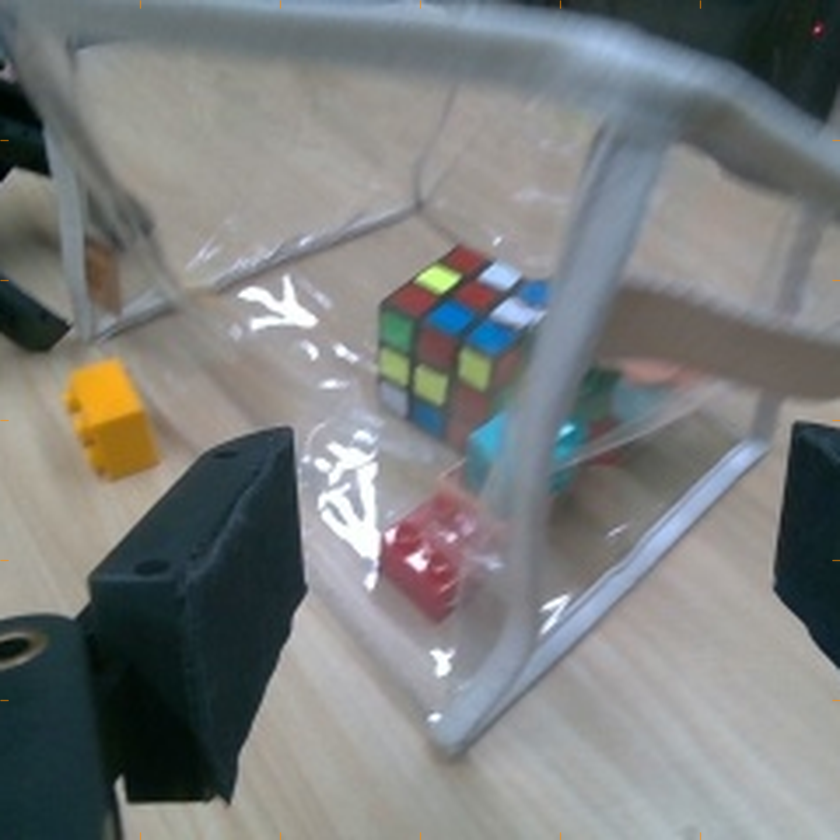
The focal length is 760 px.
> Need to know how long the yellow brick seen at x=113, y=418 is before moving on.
0.044 m.
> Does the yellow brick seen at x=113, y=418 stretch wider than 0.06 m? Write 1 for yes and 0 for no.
0
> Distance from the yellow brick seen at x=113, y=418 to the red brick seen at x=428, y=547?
0.122 m.
